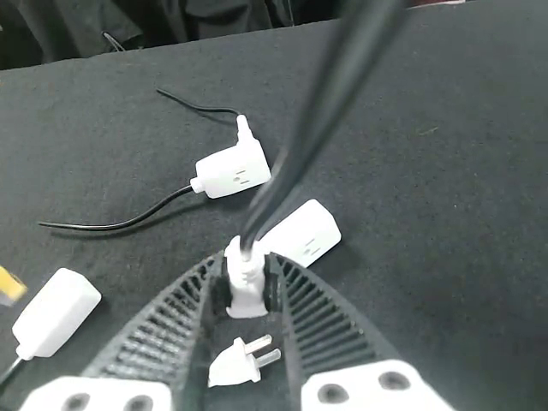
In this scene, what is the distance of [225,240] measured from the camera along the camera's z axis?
255 millimetres

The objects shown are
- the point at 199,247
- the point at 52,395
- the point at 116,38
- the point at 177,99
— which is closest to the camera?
the point at 52,395

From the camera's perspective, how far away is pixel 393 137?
26.9 centimetres

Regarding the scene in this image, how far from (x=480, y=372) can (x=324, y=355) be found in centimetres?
13.7

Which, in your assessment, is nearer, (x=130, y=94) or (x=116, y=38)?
(x=130, y=94)

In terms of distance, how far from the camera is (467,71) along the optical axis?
0.938ft

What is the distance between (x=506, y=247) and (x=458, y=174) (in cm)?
5.3

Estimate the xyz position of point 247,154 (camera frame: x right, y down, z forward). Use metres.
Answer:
(-0.015, -0.030, 0.259)

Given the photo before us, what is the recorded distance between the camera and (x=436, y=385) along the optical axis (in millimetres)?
184

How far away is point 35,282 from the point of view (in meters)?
0.275

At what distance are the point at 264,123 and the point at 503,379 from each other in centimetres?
22.1

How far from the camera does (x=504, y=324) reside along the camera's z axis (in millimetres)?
191

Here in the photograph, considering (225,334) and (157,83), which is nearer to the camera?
(225,334)

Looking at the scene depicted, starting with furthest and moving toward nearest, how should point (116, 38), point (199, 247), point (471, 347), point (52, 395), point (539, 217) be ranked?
point (116, 38)
point (199, 247)
point (539, 217)
point (471, 347)
point (52, 395)

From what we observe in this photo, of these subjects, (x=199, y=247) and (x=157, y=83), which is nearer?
(x=199, y=247)

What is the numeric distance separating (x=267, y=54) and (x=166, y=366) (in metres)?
0.314

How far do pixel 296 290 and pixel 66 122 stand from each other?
339mm

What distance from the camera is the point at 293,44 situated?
1.144 feet

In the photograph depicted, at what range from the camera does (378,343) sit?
0.089 metres

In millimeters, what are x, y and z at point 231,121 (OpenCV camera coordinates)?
(-30, -64, 315)

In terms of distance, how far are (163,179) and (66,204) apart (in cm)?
8.2

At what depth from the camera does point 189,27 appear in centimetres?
52.3

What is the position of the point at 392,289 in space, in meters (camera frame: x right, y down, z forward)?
(0.067, 0.049, 0.213)
